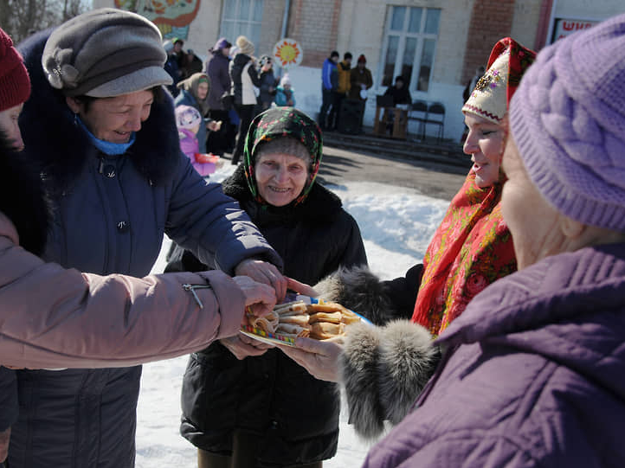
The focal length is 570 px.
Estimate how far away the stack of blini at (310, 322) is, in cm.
192.8
